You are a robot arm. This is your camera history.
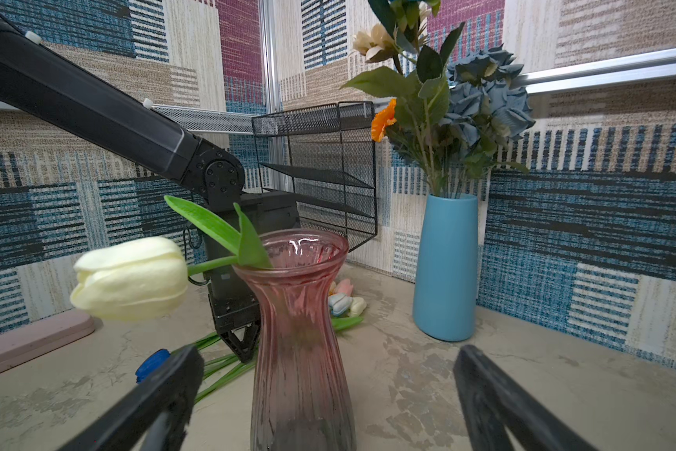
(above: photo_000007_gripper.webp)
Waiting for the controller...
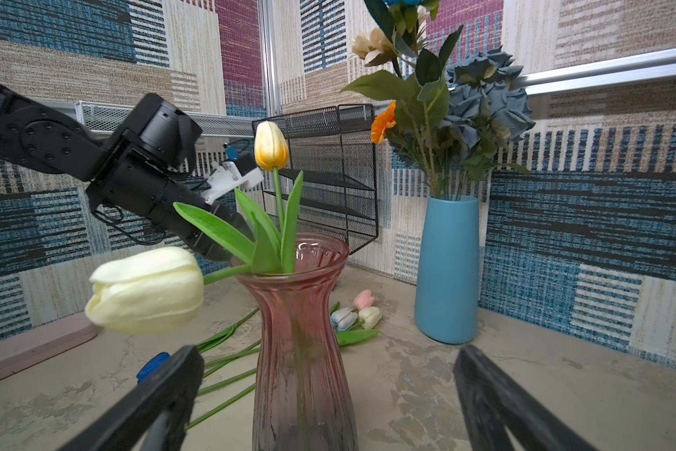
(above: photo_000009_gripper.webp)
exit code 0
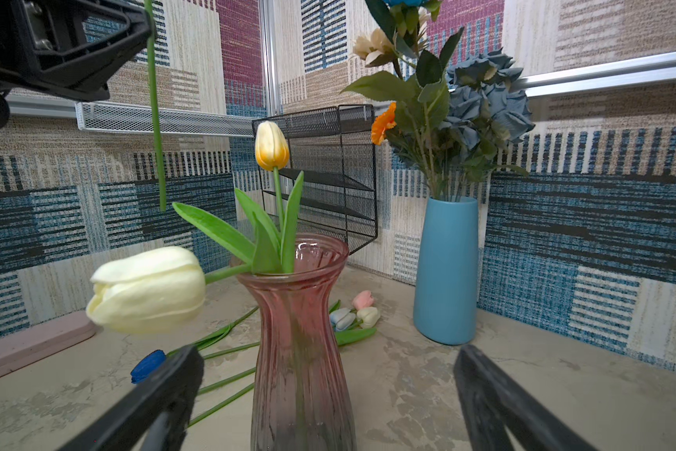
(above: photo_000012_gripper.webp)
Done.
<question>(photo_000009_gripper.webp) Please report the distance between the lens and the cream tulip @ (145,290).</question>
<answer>Estimated at 103mm.</answer>
